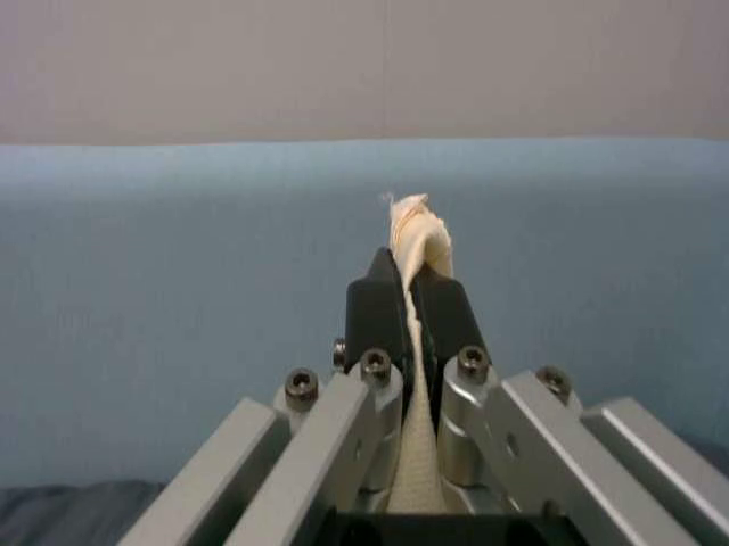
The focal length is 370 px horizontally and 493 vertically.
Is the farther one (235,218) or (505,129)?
(505,129)

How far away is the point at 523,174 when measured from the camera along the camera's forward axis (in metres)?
0.486

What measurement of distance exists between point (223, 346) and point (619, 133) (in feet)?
2.278

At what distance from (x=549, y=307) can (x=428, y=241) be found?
46.6cm

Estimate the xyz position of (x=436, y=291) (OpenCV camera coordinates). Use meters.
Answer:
(0.024, 0.004, 0.117)

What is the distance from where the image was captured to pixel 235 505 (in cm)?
6.3

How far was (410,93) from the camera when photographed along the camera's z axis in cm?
57.2

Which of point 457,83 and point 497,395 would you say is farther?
point 457,83

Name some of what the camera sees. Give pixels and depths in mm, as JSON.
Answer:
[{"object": "cloth", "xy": [417, 233], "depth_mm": 131}]

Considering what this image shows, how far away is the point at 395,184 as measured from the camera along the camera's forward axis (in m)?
0.460

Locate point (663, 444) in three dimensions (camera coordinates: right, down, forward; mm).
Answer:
(54, 23, 65)

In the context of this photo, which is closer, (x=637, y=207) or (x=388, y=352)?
(x=388, y=352)

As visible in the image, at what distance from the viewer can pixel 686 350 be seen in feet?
1.929

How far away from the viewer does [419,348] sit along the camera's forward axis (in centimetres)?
10.5

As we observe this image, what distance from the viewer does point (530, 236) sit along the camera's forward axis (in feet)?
1.610

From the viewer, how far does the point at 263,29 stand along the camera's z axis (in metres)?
0.514

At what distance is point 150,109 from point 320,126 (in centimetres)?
24.1

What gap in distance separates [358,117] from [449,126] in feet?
0.492
